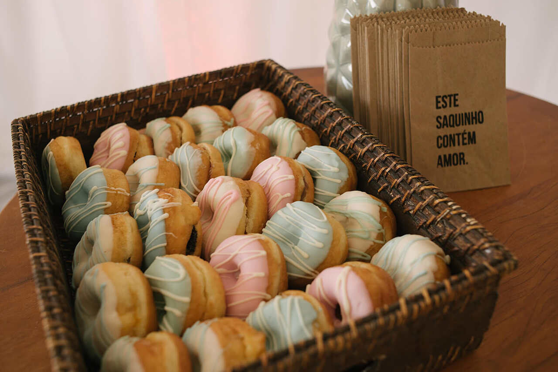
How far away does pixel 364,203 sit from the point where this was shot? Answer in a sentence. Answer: The distance from the camera to pixel 364,203 is 0.583 meters.
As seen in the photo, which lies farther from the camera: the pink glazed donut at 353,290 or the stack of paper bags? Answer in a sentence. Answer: Of the pair the pink glazed donut at 353,290 and the stack of paper bags, the one farther out is the stack of paper bags.
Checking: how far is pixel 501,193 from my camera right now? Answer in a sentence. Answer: The z-distance from the camera to pixel 501,193 is 0.686 meters.
